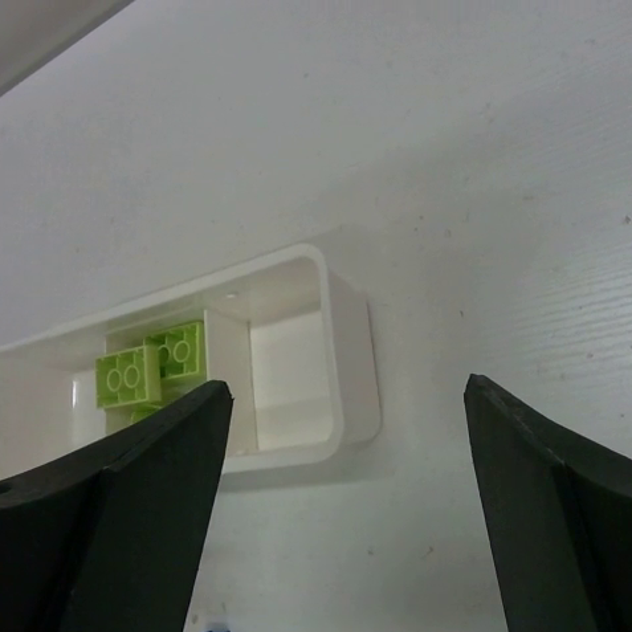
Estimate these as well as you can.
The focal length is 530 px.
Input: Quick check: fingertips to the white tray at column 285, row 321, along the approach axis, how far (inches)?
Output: 4.7 inches forward.
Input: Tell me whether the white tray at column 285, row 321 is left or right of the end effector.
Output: Should be left.
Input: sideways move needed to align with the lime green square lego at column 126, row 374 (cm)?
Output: Best guess: 13.3 centimetres to the left.
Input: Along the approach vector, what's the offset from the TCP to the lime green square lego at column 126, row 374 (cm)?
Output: Around 9.1 centimetres to go.
